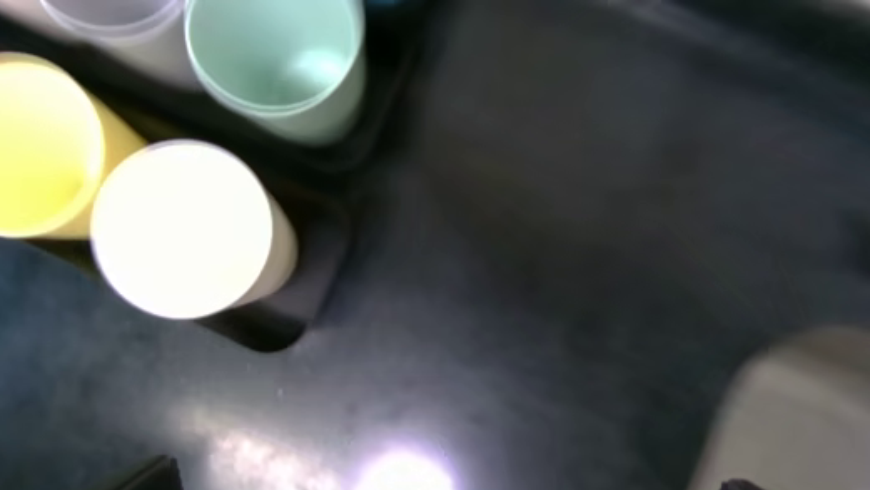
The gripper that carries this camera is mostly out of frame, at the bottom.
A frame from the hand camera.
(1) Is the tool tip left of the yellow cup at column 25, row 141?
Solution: No
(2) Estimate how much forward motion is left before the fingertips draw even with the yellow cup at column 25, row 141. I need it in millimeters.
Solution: 178 millimeters or so.
